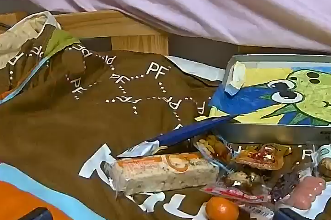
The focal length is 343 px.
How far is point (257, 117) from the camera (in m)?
0.53
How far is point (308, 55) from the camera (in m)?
0.63
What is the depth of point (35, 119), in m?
0.42
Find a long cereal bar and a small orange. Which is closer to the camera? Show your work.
Long cereal bar: at (165, 175), depth ~ 36.6 cm
Small orange: at (223, 211), depth ~ 31.7 cm
Comparison: 31.7 < 36.6
Answer: small orange
